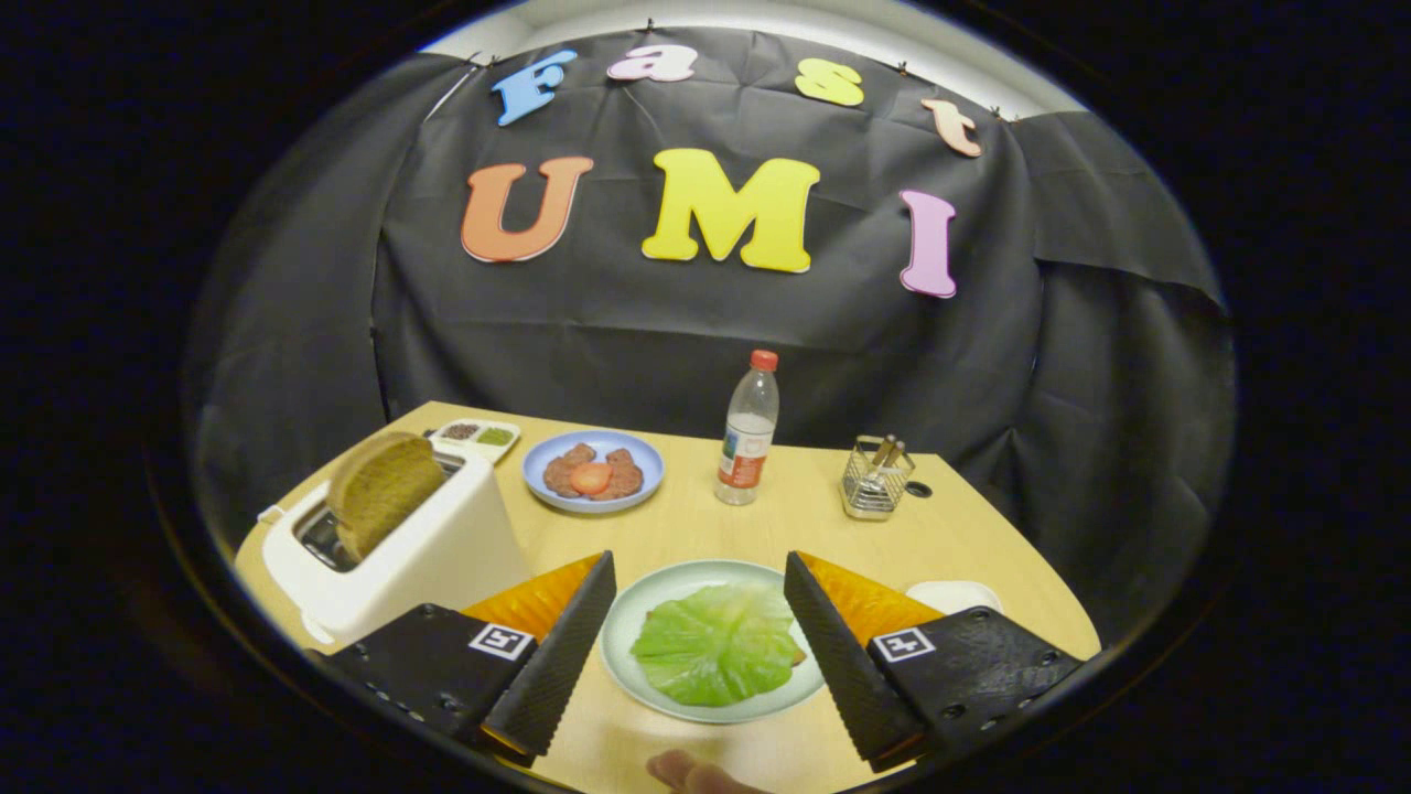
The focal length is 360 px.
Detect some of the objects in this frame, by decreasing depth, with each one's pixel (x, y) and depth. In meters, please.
yellow letter: [774, 199], 0.629 m
orange letter: [483, 236], 0.586 m
blue plate: [647, 458], 0.536 m
cooked meat patty: [626, 480], 0.466 m
cooked meat patty: [558, 471], 0.458 m
metal wire basket: [871, 489], 0.453 m
tomato slice: [590, 478], 0.443 m
plastic bottle: [753, 407], 0.429 m
light green plate: [623, 624], 0.229 m
green lettuce leaf: [715, 645], 0.202 m

